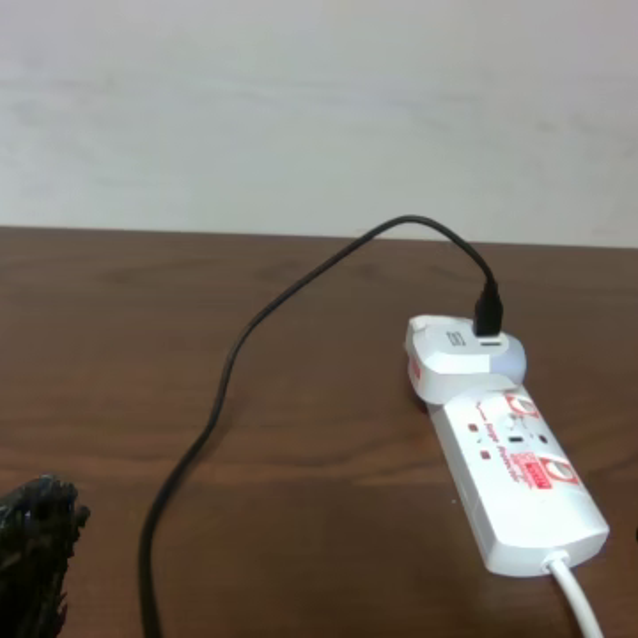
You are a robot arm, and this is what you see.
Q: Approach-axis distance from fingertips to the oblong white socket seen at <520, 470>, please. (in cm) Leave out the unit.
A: 17.1
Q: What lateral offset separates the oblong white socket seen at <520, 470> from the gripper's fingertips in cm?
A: right by 9.1
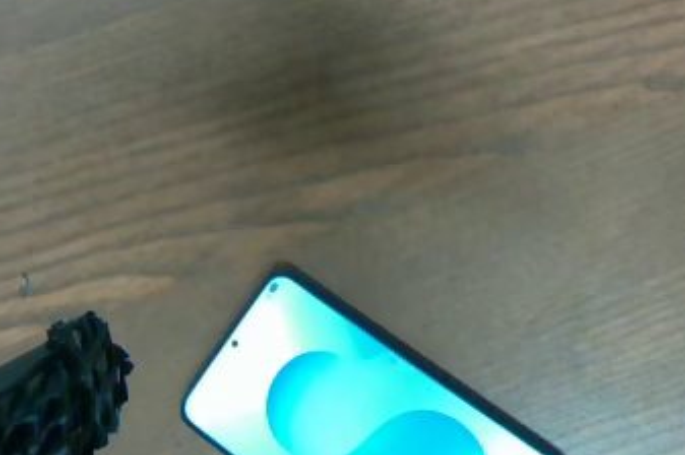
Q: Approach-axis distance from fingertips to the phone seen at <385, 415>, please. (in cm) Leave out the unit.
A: 12.5
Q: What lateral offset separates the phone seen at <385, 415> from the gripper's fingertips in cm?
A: left by 1.7
